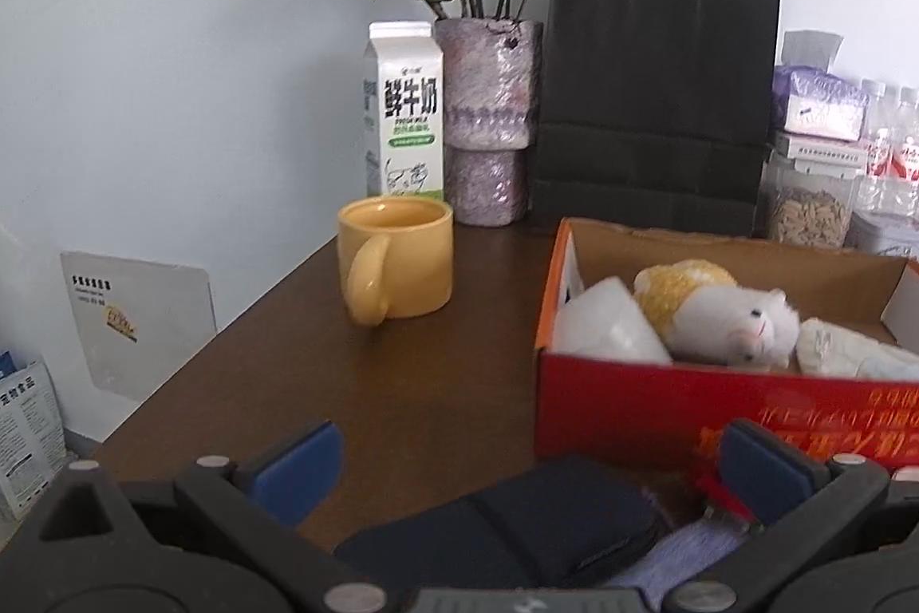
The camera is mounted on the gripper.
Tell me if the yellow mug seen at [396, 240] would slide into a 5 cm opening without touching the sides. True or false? false
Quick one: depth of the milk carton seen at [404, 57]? I'd say 58 cm.
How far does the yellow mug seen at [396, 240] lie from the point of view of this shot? I'd say 44 cm.
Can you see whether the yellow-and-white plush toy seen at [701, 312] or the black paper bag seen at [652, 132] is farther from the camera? I think the black paper bag.
